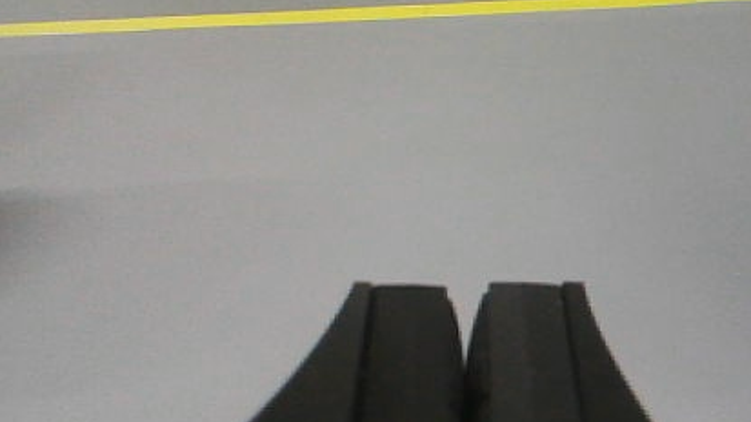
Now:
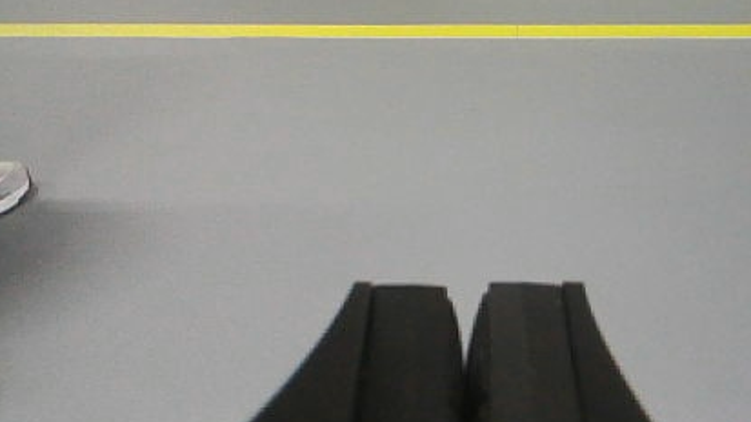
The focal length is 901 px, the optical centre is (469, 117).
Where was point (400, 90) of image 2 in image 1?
[315, 69]
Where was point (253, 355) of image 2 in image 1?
[182, 319]
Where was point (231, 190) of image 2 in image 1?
[153, 171]
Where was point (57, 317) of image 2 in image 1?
out of view
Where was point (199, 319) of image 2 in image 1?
[127, 291]
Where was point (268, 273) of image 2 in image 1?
[193, 245]
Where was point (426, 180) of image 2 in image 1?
[343, 151]
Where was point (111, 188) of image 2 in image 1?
[32, 177]
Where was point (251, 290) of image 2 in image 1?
[177, 261]
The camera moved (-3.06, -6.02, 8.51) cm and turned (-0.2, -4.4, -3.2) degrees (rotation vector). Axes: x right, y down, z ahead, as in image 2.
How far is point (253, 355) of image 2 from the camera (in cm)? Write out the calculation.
Same point in image 1: (182, 319)
Lens distortion: small
With the camera's turn undone = (182, 319) rotated by (0.2, 4.4, 3.2) degrees = (246, 297)
Disparity in y = 297 − 355 = -58 px
Pixels from centre = 297 − 117 = 180 px
Depth = (focal length × move down − pixels from centre × move ahead) / disparity = (901 × (-6.02) − 180 × 8.51) / (-58) = (-5424.02 − 1531.8) / (-58) = -6955.82 / (-58) = 119.9 cm
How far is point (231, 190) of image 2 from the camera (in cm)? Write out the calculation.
Same point in image 1: (153, 171)
Lens distortion: small
With the camera's turn undone = (153, 171) rotated by (0.2, 4.4, 3.2) degrees = (226, 151)
Disparity in y = 151 − 190 = -39 px
Pixels from centre = 151 − 117 = 34 px
Depth = (focal length × move down − pixels from centre × move ahead) / disparity = (901 × (-6.02) − 34 × 8.51) / (-39) = (-5424.02 − 289.34) / (-39) = -5713.36 / (-39) = 146.5 cm
